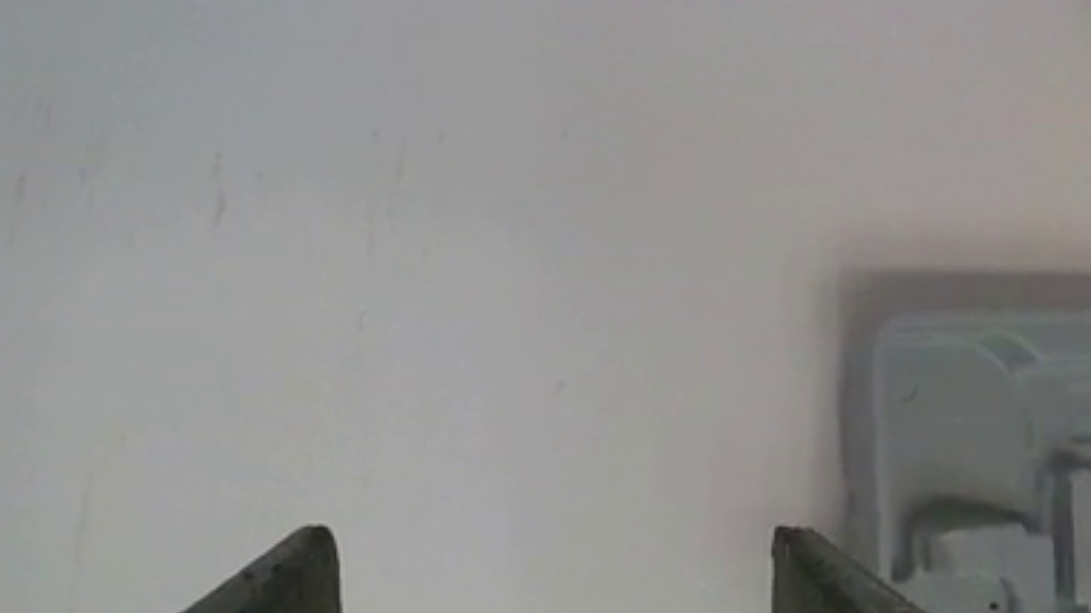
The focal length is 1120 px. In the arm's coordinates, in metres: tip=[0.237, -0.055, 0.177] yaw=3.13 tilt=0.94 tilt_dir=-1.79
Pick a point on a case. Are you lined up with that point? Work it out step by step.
Case: at (1052, 502)
Going straight down, the gripper lands at: (393, 505)
Offset right in the picture ≈ 0.212 m
Offset up in the picture ≈ -0.003 m
Picture right, in the arm's axes = (cos(yaw), sin(yaw)) = (cos(3.13), sin(3.13)) = (-1.000, 0.012)
Picture up, in the arm's axes = (-sin(yaw), cos(yaw)) = (-0.012, -1.000)
Move = offset right × picture right + offset up × picture up = 0.212 × (-1.000, 0.012) + (-0.003) × (-0.012, -1.000) = (-0.212, 0.006) m
Target = tip + move = (0.237, -0.055) + (-0.212, 0.006) = (0.025, -0.049) m
Distance to move = √((-0.212)² + 0.006²) = 0.212 m
Lined up (within 0.02 m)? 0.212 ≥ 0.02, so no
